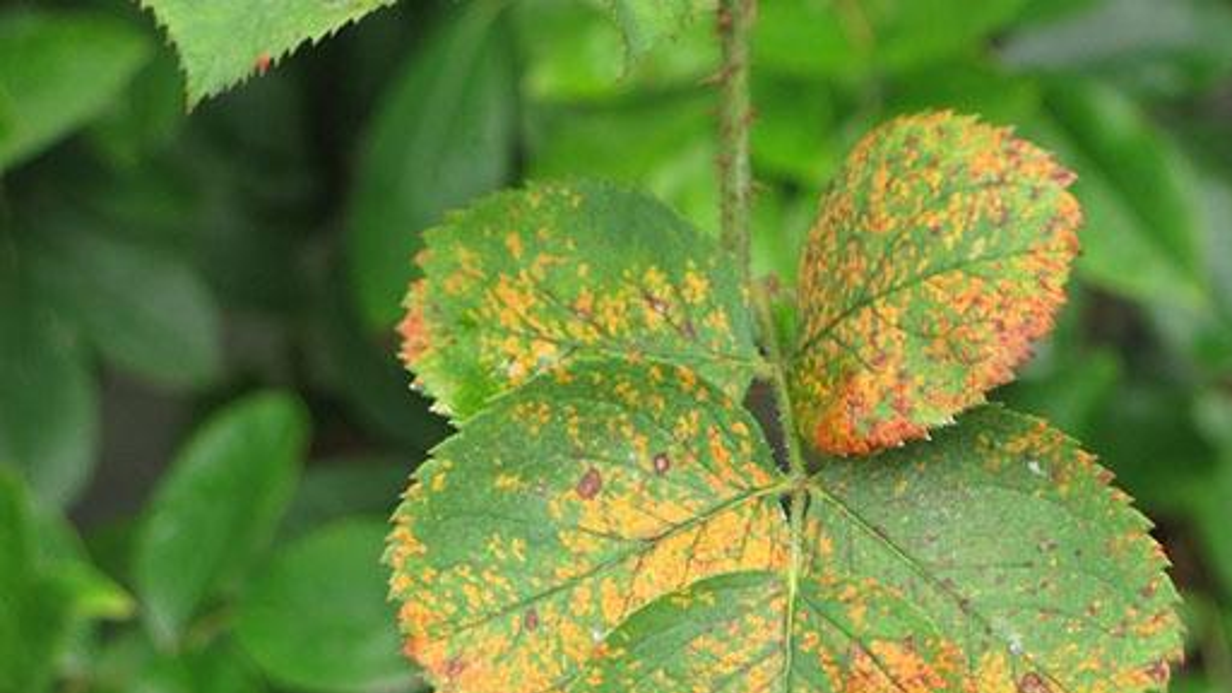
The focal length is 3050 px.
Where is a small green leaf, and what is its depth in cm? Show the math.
Position in the image: (569, 532)
Endpoints: (419, 662), (727, 403)
Span in pixels = sqrt((727 - 419)^2 + (662 - 403)^2) = 402 px
True span ≈ 4.1 cm
Distance = focal length * true span / span in pixels = 3050 * 4.1 / 402 = 31.1 cm
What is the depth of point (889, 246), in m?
0.321
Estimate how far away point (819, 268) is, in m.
0.329
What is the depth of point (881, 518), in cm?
31.4
